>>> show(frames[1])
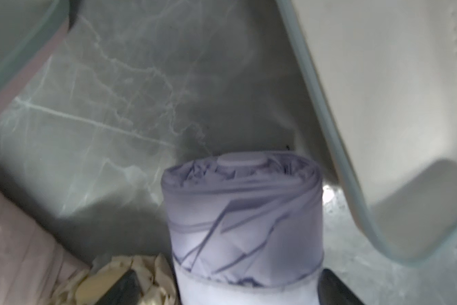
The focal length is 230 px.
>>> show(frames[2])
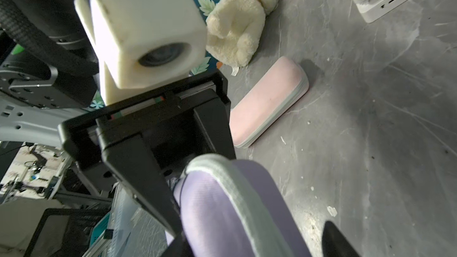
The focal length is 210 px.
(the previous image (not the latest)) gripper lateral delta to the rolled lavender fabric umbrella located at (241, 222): 0.3 in right
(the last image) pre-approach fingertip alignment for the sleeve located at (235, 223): 0.2 in left, 1.0 in up
